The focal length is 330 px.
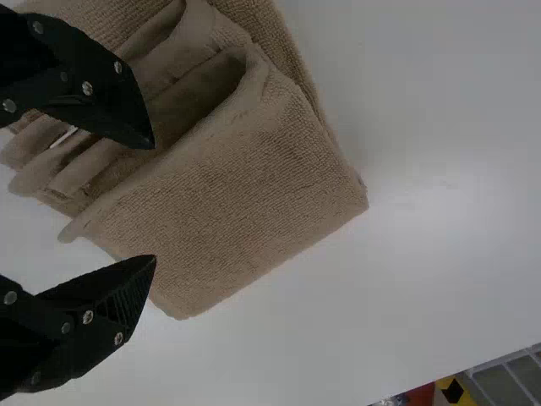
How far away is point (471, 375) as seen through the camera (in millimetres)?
1919

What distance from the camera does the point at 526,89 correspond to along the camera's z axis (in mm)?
276

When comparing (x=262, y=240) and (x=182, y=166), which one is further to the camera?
(x=262, y=240)

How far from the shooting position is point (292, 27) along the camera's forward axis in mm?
220

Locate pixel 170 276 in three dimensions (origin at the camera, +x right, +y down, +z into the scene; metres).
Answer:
(-0.082, 0.059, 0.262)

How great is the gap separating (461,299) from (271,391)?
0.25 meters

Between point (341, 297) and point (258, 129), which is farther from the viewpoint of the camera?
point (341, 297)

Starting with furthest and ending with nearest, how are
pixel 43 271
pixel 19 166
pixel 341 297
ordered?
1. pixel 341 297
2. pixel 43 271
3. pixel 19 166

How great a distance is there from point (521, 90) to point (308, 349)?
0.33 meters

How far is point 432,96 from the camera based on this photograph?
262 mm

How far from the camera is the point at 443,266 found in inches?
14.02

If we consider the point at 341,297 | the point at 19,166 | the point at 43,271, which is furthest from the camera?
the point at 341,297

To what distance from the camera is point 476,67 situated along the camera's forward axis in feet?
0.84

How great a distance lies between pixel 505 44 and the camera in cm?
25.4

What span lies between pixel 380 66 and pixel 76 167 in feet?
0.73

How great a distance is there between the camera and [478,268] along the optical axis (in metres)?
0.37

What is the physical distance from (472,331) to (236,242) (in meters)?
0.35

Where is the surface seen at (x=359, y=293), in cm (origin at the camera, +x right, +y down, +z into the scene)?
(8.9, 9.7, 34.9)

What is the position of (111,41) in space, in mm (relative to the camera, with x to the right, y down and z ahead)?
(-98, -96, 199)

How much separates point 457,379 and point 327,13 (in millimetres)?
2332

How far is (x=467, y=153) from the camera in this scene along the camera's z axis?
29.5 centimetres

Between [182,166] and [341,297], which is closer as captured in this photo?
[182,166]

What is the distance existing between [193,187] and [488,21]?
246 mm
